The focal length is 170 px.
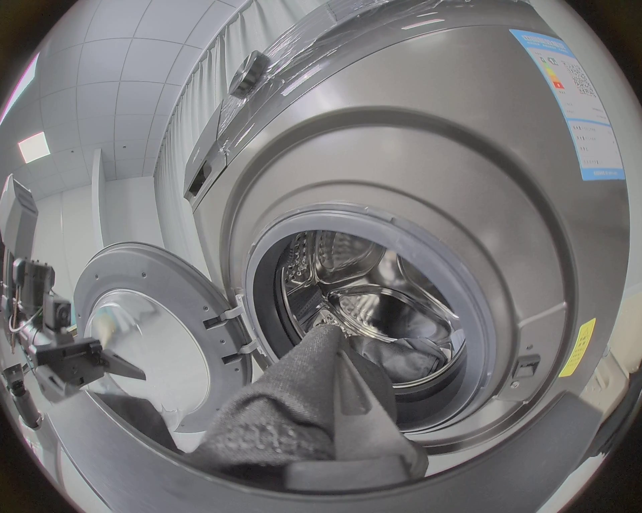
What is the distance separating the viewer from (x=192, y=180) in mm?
266

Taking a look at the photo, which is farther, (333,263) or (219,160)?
(333,263)

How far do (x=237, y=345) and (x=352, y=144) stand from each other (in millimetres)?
357

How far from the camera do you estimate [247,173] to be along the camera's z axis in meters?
0.191

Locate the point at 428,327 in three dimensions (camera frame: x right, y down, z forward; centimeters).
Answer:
(30.0, 20.1, 42.5)

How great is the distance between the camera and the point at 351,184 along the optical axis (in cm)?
13.4

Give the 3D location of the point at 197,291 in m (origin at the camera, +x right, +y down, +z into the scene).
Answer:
(-0.219, 0.061, 0.263)

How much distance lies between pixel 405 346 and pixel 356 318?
209 mm

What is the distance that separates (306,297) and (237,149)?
1.362 feet

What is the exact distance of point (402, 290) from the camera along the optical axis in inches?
16.43

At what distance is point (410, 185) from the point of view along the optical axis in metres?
0.109

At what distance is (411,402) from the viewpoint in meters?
0.195

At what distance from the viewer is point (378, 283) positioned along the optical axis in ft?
1.454

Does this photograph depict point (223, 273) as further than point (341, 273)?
No

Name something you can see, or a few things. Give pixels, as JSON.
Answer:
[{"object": "garment", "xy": [281, 413]}]

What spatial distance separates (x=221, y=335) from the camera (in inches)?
10.88

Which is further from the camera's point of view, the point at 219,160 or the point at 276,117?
the point at 219,160

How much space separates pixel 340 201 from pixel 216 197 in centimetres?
21.9
